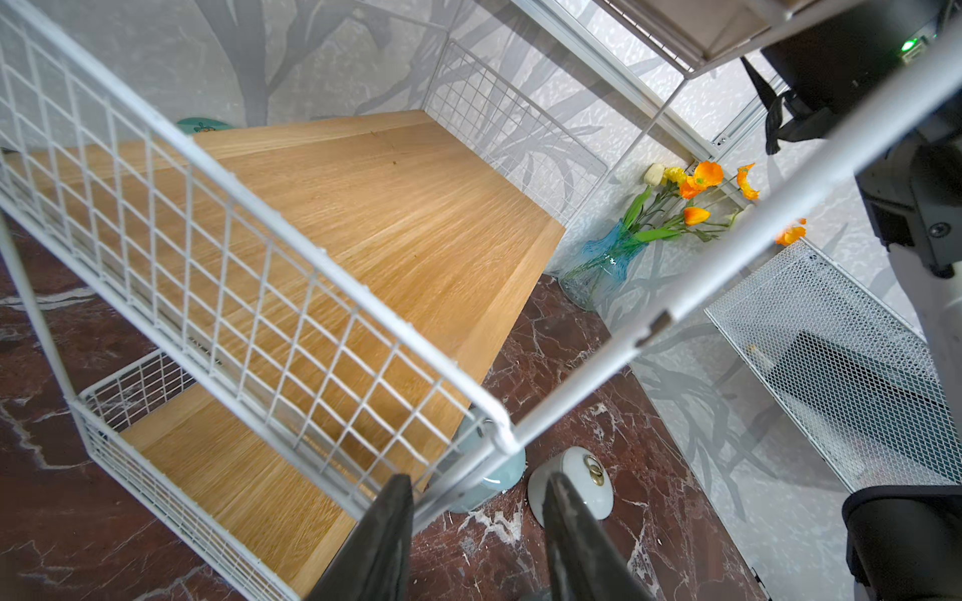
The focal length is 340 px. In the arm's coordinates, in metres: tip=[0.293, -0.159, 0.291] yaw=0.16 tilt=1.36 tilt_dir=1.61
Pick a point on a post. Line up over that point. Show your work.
Post: at (572, 385)
Going straight down, the gripper lands at: (479, 489)
Gap right in the image ≈ -0.009 m (measured in the arm's xy plane; from this camera angle, the point appears right of the landing spot)
Gap up in the image ≈ -0.002 m
Image right, in the arm's axes = (cos(yaw), sin(yaw)) = (cos(0.16), sin(0.16)) = (0.987, 0.159)
Image up, in the arm's axes = (-sin(yaw), cos(yaw)) = (-0.159, 0.987)
Move = gap right × image right + gap up × image up = -0.009 × (0.987, 0.159) + (-0.002) × (-0.159, 0.987) = (-0.009, -0.003) m
Target = tip + move = (0.293, -0.159) + (-0.009, -0.003) = (0.284, -0.162) m
Distance to move = √((-0.009)² + (-0.003)²) = 0.009 m
Lined up before moving (within 0.02 m)? 0.009 < 0.02, so yes
